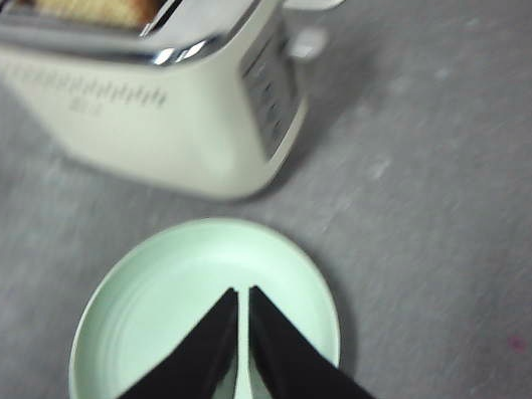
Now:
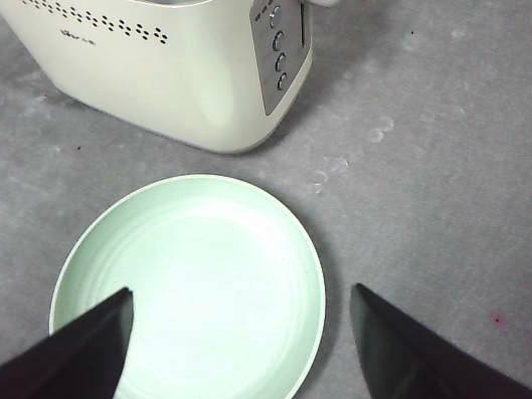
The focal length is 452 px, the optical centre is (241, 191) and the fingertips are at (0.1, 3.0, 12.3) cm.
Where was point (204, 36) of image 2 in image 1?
[197, 97]
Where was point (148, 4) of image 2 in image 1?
[144, 74]
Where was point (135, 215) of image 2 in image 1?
[148, 265]
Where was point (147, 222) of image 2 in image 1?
[159, 270]
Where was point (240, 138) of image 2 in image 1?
[244, 184]
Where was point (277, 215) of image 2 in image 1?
[284, 254]
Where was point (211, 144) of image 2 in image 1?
[217, 192]
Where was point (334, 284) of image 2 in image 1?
[348, 318]
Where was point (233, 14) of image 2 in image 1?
[222, 75]
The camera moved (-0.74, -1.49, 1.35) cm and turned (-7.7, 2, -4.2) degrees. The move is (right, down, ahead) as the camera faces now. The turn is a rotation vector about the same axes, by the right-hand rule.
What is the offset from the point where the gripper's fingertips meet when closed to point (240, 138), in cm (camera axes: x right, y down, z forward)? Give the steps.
In image 1: (244, 184)
Lens distortion: small, but the point shifts too little to triangulate reliably
Depth: about 37.2 cm
Right of the camera = (x - centre x) * depth / focal length = (240 - 241) * 37.2 / 452 = -0.1 cm
Down from the camera = (y - centre y) * depth / focal length = (138 - 191) * 37.2 / 452 = -4.4 cm
From the fingertips = (right, down, depth) - fingertips = (-0.1, -4.4, 37.2) - (0.1, 3.0, 12.3) = (-0.2, -7.4, 24.9) cm
Between the fingers? no
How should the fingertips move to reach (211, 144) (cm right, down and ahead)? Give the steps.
In image 1: (217, 192)
Lens distortion: small, but the point shifts too little to triangulate reliably
Depth: about 38.2 cm
Right of the camera = (x - centre x) * depth / focal length = (211 - 241) * 38.2 / 452 = -2.5 cm
Down from the camera = (y - centre y) * depth / focal length = (144 - 191) * 38.2 / 452 = -4.0 cm
From the fingertips = (right, down, depth) - fingertips = (-2.5, -4.0, 38.2) - (0.1, 3.0, 12.3) = (-2.6, -7.0, 25.9) cm
Between the fingers? no
